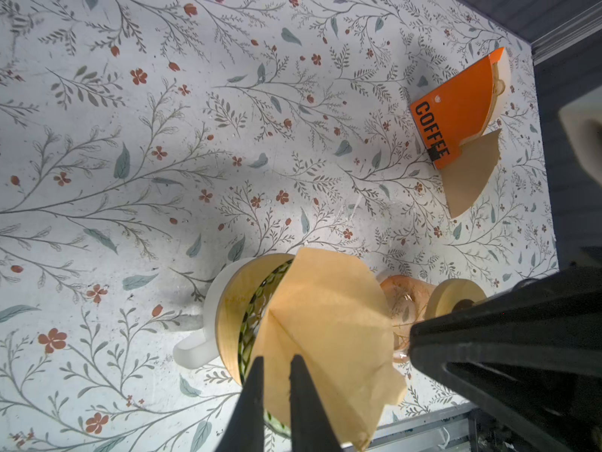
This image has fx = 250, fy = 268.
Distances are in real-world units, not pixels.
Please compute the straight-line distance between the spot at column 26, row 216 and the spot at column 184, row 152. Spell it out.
six inches
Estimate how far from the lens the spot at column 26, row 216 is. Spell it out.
eight inches
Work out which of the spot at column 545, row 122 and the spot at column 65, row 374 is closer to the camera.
the spot at column 65, row 374
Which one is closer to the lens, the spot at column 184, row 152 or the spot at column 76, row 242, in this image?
the spot at column 76, row 242
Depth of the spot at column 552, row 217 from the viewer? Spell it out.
twenty-seven inches
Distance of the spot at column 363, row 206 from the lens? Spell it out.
fifteen inches
